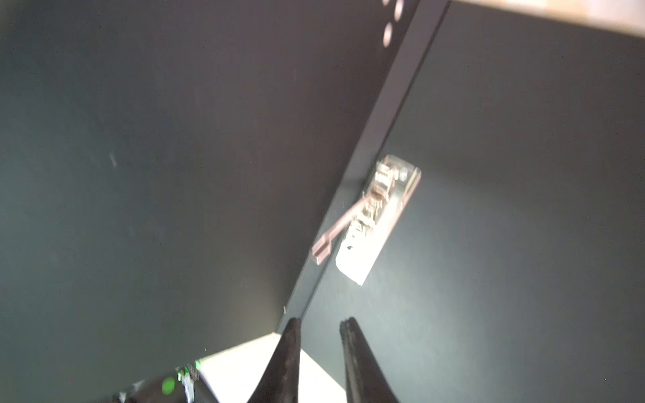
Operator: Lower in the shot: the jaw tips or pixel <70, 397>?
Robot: In the shot, pixel <70, 397> appears lower than the jaw tips.
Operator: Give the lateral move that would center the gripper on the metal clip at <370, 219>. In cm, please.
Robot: Something like 4.3 centimeters to the right.
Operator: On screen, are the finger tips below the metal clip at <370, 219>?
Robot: Yes.
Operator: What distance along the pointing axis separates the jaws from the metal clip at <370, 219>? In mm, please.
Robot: Approximately 98 millimeters.
